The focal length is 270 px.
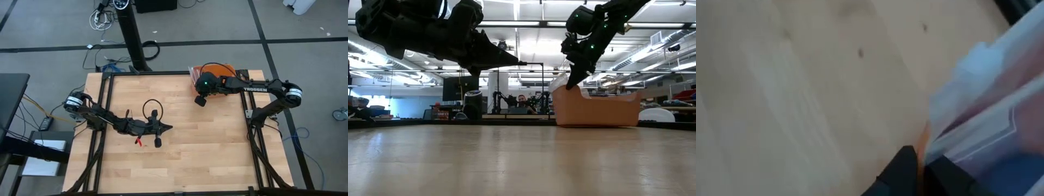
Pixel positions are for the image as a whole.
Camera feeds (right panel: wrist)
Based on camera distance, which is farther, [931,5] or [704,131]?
[931,5]

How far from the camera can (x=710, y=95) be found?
23.2 centimetres

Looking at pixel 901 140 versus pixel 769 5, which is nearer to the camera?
pixel 901 140

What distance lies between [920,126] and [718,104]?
0.171 m

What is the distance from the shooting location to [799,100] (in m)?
0.234

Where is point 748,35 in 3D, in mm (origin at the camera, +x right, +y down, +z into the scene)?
(-110, -56, 253)

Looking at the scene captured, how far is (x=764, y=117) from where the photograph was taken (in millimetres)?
227

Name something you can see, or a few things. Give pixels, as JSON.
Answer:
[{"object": "crinkled clear bag", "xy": [1037, 69]}]

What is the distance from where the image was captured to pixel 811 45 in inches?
9.97

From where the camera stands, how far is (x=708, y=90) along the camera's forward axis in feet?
0.764

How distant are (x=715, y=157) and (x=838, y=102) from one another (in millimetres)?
105

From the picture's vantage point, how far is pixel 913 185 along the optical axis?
7.0 centimetres

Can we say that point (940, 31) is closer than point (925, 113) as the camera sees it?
No

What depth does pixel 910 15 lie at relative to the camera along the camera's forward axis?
0.272m

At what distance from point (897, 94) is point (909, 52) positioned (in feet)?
0.149

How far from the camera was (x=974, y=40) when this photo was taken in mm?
267

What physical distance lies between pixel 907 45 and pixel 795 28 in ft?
0.351

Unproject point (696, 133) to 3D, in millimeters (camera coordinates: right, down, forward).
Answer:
(-138, 29, 220)
